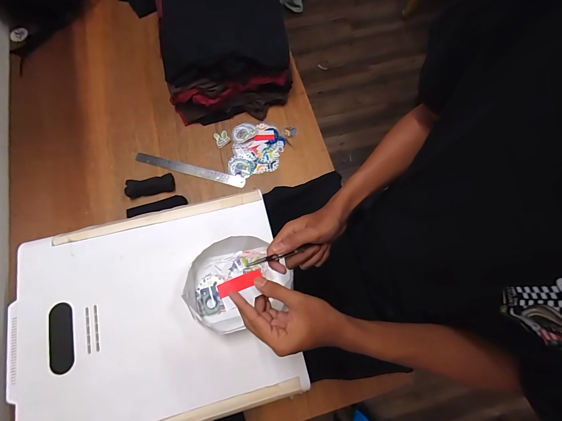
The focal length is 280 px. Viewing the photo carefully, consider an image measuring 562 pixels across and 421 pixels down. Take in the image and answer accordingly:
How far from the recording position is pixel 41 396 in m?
0.490

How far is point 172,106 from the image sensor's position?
33.67 inches

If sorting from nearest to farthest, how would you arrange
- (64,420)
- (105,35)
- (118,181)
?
(64,420) < (118,181) < (105,35)

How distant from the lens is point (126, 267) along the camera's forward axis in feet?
1.820

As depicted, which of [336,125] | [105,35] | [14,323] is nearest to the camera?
[14,323]

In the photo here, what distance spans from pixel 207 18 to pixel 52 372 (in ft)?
4.109

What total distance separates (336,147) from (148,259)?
1.389 m

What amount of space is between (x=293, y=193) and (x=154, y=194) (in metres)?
0.385

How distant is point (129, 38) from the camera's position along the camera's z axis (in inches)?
35.54

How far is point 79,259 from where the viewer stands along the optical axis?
1.818 feet

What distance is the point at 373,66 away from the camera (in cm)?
195.0

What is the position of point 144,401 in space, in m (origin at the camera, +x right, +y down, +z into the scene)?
(-0.235, 0.329, 0.485)

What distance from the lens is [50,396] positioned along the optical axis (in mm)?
491

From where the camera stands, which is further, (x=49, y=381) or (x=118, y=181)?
(x=118, y=181)

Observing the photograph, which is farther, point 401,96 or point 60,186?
point 401,96

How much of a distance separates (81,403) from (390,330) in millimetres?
532

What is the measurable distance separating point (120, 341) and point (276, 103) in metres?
0.719

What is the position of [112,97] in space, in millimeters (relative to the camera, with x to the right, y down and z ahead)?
(-520, -347, 868)

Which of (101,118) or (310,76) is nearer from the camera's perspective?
(101,118)

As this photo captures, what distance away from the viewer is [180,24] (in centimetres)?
112.6

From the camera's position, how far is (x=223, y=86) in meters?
0.775

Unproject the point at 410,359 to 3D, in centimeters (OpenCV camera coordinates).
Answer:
(16.2, 18.7, 35.4)

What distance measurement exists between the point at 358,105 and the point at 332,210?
156.0cm
